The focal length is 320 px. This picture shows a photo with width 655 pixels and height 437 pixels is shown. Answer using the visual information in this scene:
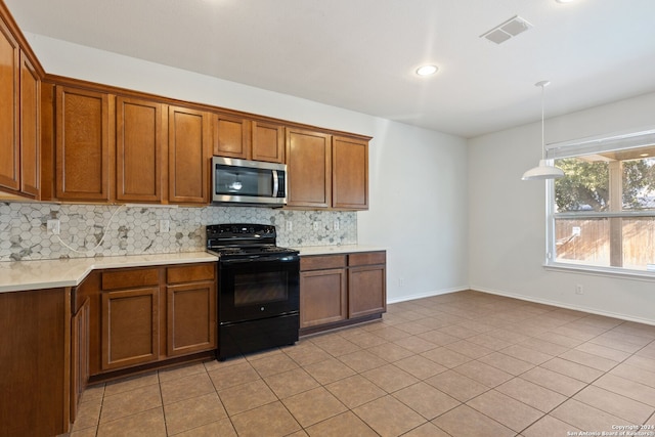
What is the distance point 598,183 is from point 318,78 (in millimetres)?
3919

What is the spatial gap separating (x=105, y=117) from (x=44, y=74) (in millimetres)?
438

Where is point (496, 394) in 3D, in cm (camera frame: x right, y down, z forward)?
(119, 123, 223)

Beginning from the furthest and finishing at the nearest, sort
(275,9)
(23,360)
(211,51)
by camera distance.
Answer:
(211,51) → (275,9) → (23,360)

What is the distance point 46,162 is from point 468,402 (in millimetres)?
3431

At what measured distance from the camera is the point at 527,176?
3482 mm

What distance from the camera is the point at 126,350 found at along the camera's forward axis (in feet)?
7.85

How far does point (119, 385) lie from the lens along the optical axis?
7.72 feet

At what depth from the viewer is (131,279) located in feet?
7.89

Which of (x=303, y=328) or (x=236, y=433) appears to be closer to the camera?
(x=236, y=433)

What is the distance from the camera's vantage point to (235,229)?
328 cm

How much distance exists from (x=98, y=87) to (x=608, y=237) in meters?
5.82

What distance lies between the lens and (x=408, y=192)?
495 centimetres

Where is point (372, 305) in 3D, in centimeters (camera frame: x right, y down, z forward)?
(53, 103, 376)

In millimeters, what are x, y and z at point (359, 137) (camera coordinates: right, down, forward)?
(401, -1006, 3961)

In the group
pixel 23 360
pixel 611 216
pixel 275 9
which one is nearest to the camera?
pixel 23 360

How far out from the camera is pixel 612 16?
230 centimetres

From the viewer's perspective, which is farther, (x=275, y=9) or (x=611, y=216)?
(x=611, y=216)

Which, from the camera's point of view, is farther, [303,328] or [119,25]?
[303,328]

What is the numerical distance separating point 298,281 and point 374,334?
1050 millimetres

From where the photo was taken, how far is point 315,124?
158 inches

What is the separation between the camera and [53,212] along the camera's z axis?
8.50 feet

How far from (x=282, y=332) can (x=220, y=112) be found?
217 cm
